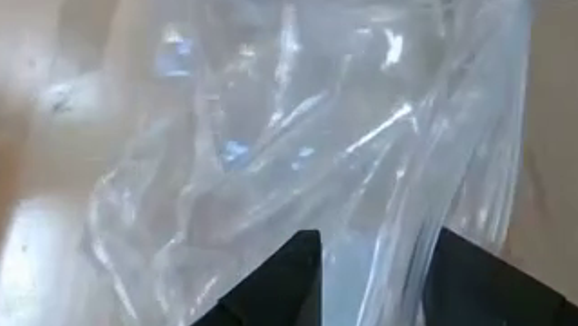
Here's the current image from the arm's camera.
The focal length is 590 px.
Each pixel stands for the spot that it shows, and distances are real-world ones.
| est. distance point (392, 225) to point (303, 210) | 32 mm |
| bag pixel | (325, 131) |
